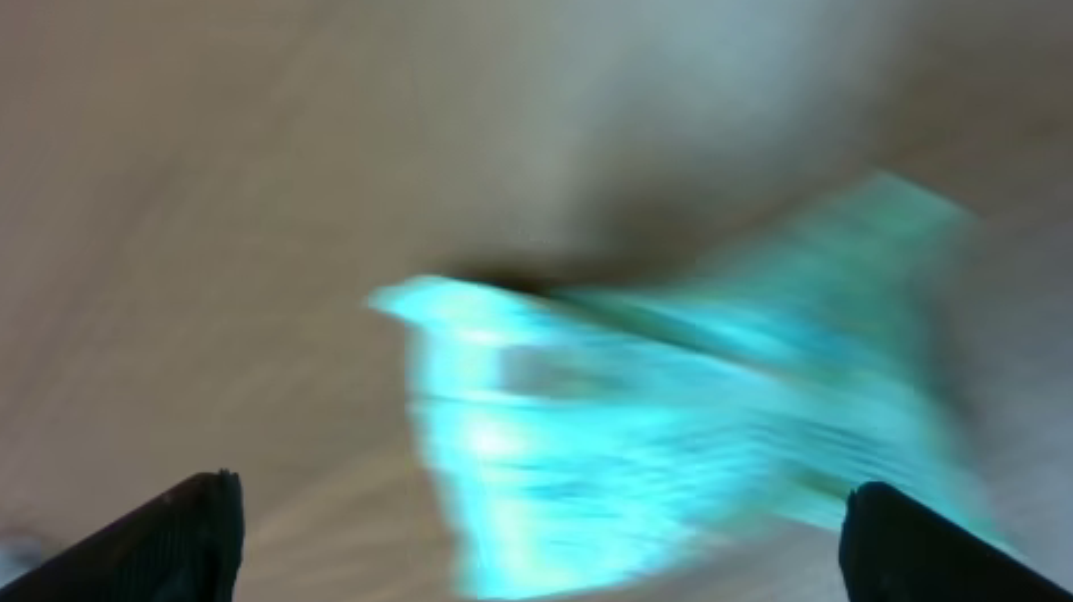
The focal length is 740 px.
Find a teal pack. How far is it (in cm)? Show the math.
Pixel: (649, 419)
Edges: (416, 428), (930, 356)
Size in the image = sqrt((930 - 416)^2 + (428 - 356)^2) = 519 px
Actual size: about 14.1 cm
Distance from the camera = focal length * actual size / size in the image = 740 * 14.1 / 519 = 20.1 cm
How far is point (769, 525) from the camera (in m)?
0.19
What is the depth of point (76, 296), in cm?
26.0
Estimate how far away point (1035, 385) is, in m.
0.16
